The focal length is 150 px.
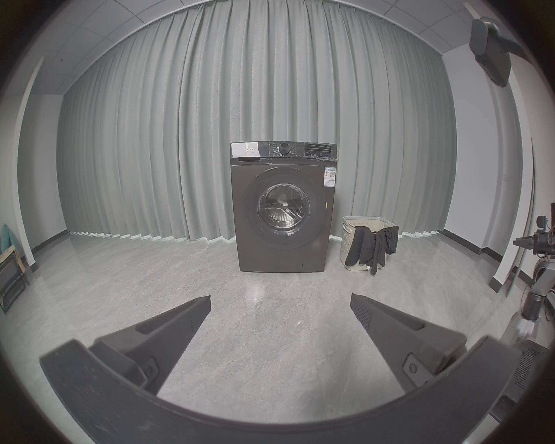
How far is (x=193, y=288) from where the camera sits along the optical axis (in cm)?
83.3

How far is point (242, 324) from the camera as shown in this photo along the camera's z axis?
63.2cm

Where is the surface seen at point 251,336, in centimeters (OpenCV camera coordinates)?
(-11.6, 52.0, 57.3)

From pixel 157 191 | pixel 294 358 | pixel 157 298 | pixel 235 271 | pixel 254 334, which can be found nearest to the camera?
pixel 294 358

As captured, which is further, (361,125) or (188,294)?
(361,125)

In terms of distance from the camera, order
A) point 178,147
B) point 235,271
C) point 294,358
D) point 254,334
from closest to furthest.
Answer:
point 294,358 < point 254,334 < point 235,271 < point 178,147

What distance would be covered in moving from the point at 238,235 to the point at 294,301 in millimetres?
511

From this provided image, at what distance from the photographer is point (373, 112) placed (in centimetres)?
108.3

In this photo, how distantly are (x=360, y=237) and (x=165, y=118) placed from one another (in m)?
1.907

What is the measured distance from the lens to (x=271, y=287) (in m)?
0.890

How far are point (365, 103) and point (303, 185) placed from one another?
3.947ft

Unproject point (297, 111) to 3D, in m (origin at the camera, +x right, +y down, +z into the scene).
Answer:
(0.184, -0.974, 1.139)

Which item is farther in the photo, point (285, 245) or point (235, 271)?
point (235, 271)

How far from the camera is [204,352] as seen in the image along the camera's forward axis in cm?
47.1

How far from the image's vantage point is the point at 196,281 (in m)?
0.894

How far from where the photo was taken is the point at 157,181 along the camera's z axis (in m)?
1.253

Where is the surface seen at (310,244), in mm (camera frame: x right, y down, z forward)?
(213, 142, 927)

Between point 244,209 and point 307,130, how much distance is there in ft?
2.955

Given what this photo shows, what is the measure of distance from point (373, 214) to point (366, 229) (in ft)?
2.498

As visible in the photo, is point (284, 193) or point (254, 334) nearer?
point (254, 334)

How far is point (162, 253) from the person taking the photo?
1.187 meters

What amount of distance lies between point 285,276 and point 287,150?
2.572 feet

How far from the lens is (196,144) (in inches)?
45.52
